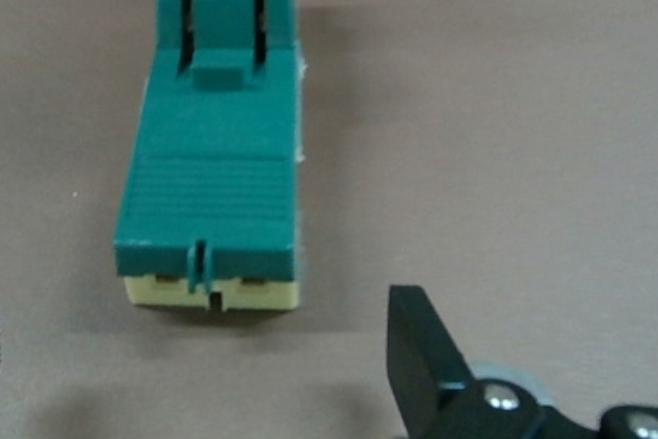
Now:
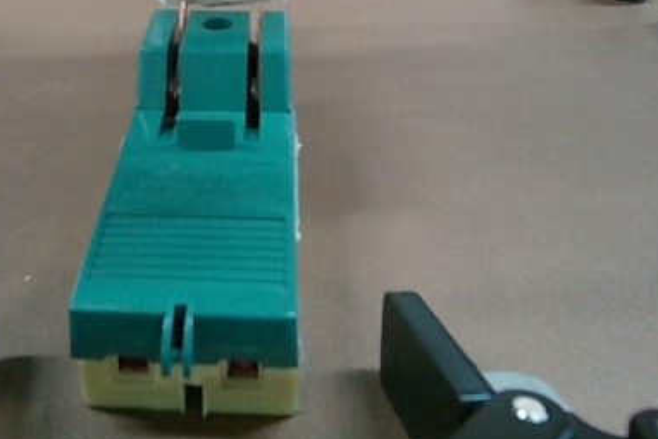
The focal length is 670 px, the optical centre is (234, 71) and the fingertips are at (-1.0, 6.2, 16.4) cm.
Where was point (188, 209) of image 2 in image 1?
[205, 151]
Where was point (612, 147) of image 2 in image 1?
[596, 56]
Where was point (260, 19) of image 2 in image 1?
out of view
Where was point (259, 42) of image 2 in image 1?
out of view
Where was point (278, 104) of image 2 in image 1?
[282, 42]
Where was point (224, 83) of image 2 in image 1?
[234, 24]
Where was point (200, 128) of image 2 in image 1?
[213, 74]
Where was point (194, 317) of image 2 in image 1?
[212, 249]
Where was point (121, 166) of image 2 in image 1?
[146, 109]
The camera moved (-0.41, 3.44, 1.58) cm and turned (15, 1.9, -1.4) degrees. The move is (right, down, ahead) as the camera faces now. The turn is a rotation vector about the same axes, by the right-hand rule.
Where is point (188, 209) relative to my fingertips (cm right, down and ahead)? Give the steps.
In image 1: (205, 151)
Lens distortion: small
Without the rotation = (205, 151) rotated by (-15, -1.9, 1.4) degrees = (175, 338)
Parallax in y = 338 - 209 = 129 px
Pixels from centre = 338 - 71 = 267 px
Depth = (focal length * move down - pixels from centre * move ahead) / parallax = (670 * 3.44 - 267 * 1.58) / 129 = (2304.8 - 421.86) / 129 = 1882.94 / 129 = 14.6 cm
Right of the camera = (x - centre x) * depth / focal length = (188 - 234) * 14.6 / 670 = -1.0 cm
Down from the camera = (y - centre y) * depth / focal length = (209 - 71) * 14.6 / 670 = 3.0 cm
From the fingertips = (right, down, depth) - fingertips = (-1.0, 3.0, 14.6) - (-1.0, 6.2, 16.4) = (0.0, -3.2, -1.8) cm
If I closed now, would that point be between the fingertips? no
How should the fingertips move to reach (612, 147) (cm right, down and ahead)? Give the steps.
In image 1: (596, 56)
Lens distortion: small
Without the rotation = (596, 56) rotated by (-15, -1.9, 1.4) degrees = (576, 242)
Parallax in y = 242 - 147 = 95 px
Pixels from centre = 242 - 71 = 171 px
Depth = (focal length * move down - pixels from centre * move ahead) / parallax = (670 * 3.44 - 171 * 1.58) / 95 = (2304.8 - 270.18) / 95 = 2034.62 / 95 = 21.4 cm
Right of the camera = (x - centre x) * depth / focal length = (612 - 234) * 21.4 / 670 = 12.1 cm
Down from the camera = (y - centre y) * depth / focal length = (147 - 71) * 21.4 / 670 = 2.4 cm
From the fingertips = (right, down, depth) - fingertips = (12.1, 2.4, 21.4) - (-1.0, 6.2, 16.4) = (13.1, -3.8, 5.0) cm
If I closed now, would that point be between the fingertips? no
